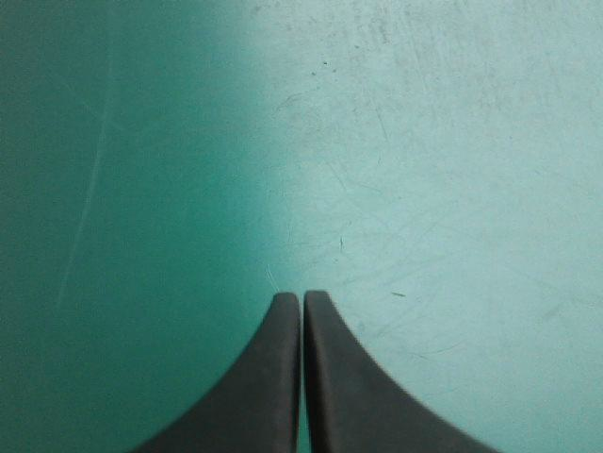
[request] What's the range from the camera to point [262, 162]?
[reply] 339 millimeters
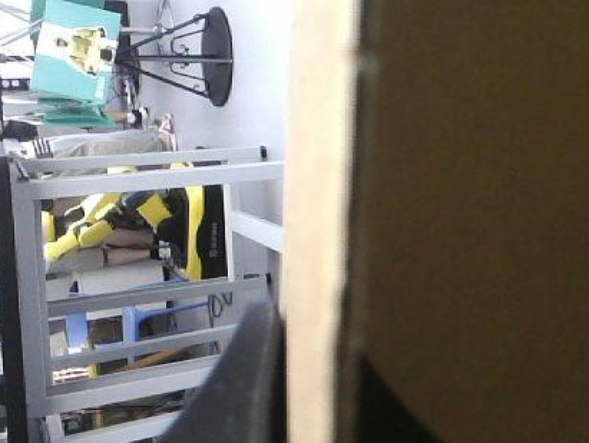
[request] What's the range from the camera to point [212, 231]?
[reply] 3429 millimeters
